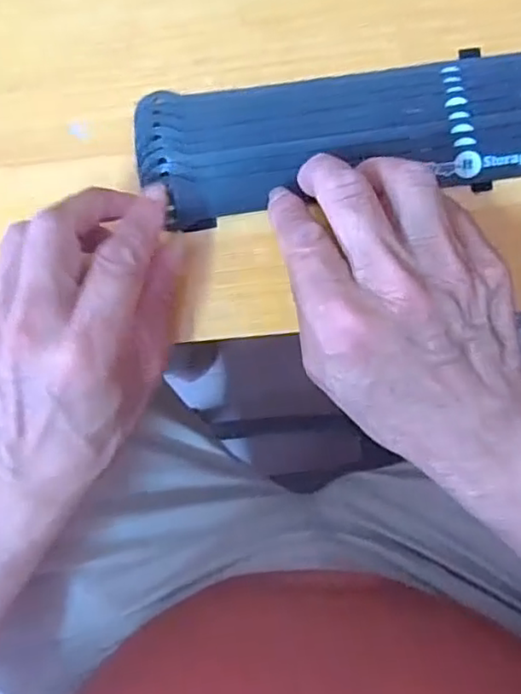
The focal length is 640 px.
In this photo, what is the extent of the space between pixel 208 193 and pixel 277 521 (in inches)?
8.83

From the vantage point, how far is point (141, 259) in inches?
10.35

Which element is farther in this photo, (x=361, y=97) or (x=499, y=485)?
(x=361, y=97)

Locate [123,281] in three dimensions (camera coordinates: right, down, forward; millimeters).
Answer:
(-56, -27, 257)

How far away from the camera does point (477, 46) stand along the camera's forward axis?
30.8 centimetres

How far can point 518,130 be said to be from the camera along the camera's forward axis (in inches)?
12.01

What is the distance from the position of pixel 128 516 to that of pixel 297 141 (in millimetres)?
241

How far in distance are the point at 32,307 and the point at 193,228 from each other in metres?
0.095

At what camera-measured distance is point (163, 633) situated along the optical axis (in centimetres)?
35.3

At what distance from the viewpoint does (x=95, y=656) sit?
0.383m

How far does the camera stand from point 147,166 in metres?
0.306

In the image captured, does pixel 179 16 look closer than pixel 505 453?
No

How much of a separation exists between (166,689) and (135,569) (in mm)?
86

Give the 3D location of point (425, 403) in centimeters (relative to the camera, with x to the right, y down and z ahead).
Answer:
(6.4, 2.1, 26.2)

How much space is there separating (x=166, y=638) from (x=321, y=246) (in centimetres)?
21.9

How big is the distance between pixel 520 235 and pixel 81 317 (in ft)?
0.695

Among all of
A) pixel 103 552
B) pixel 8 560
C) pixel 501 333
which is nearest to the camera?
pixel 501 333

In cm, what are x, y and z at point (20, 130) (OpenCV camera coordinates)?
(-12.6, -11.3, 31.5)

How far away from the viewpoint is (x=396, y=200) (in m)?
0.261

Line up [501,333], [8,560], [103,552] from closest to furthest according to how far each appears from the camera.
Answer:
1. [501,333]
2. [8,560]
3. [103,552]

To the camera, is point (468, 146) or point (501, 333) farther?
point (468, 146)

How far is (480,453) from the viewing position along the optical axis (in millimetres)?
270

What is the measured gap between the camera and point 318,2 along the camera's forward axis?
311mm
